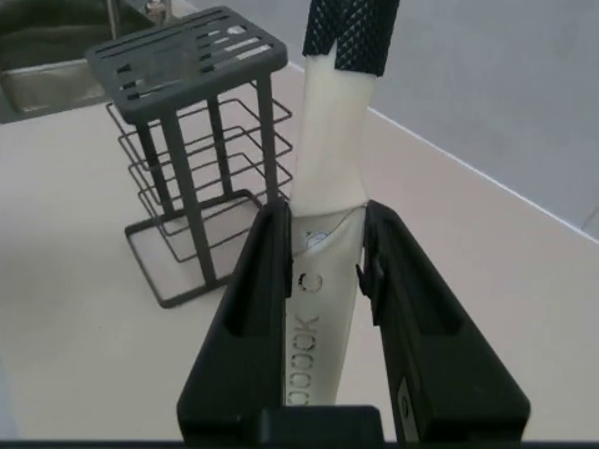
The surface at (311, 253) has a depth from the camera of 11 centimeters.
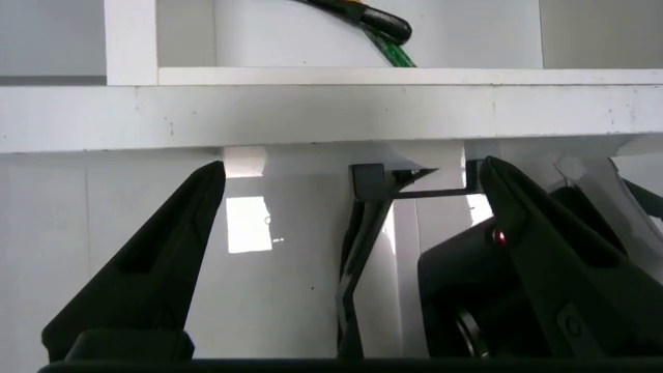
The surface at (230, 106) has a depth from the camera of 10 centimeters.
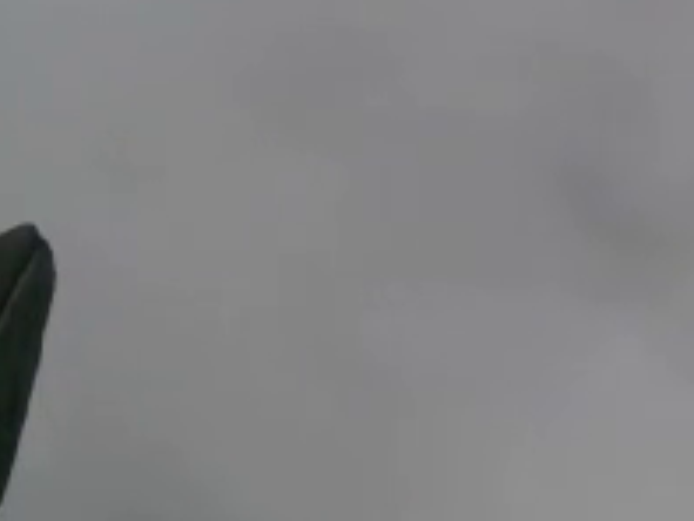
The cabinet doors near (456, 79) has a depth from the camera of 25 centimeters.
